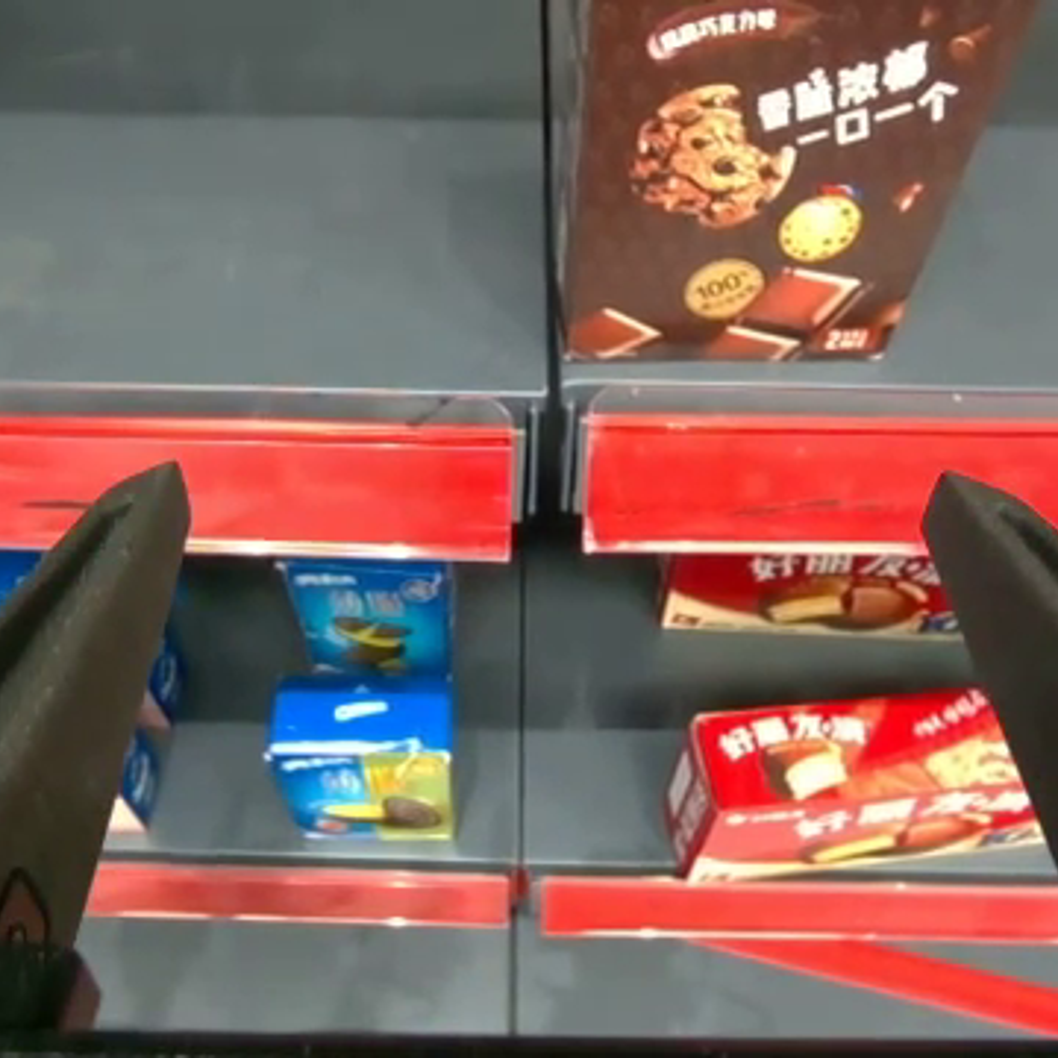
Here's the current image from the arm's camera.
Please check if the blue snack box at 360,753's width goes beyond 0.06 m.
1. Yes 2. No
1
Which of the red wafer box at 824,783 and the brown box at 771,121 is at the greater distance from the camera?
1. the brown box 2. the red wafer box
2
